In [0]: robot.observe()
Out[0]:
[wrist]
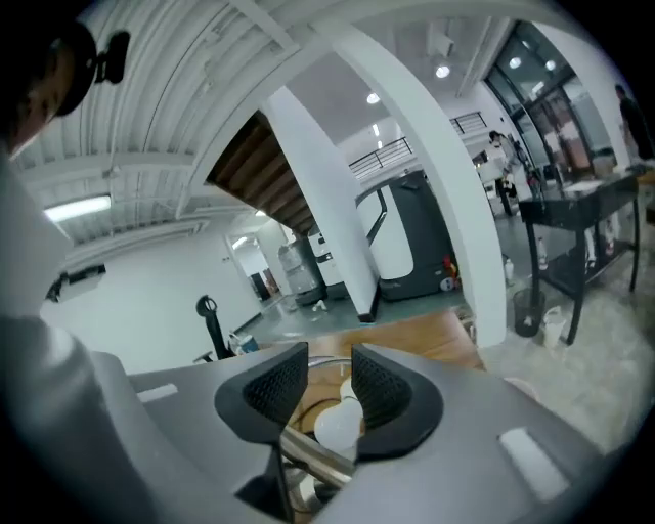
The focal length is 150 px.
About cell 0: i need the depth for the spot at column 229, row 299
2.71 metres.
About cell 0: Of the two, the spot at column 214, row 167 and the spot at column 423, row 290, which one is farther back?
The spot at column 214, row 167.
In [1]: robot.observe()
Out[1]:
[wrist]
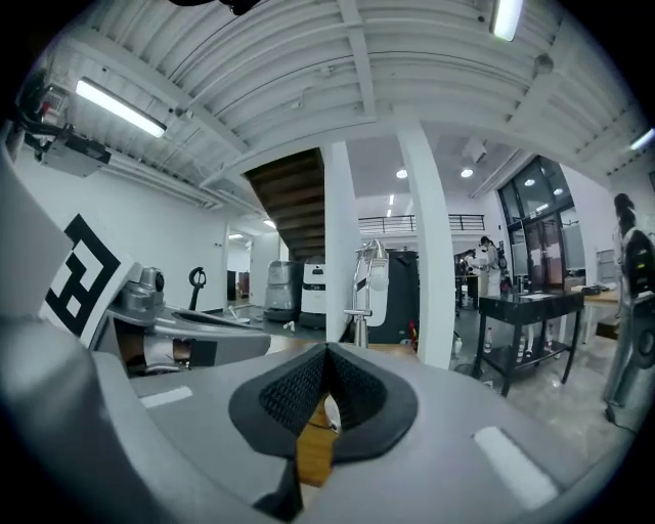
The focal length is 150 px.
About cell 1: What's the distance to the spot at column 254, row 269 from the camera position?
3.70 metres.
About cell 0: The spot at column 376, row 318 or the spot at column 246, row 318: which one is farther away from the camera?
The spot at column 246, row 318.
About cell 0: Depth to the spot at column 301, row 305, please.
2.46 metres.
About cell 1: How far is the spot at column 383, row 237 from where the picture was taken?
5.54 metres.
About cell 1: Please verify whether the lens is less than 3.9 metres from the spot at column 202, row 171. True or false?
True.
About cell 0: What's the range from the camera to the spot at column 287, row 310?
2.62 metres.
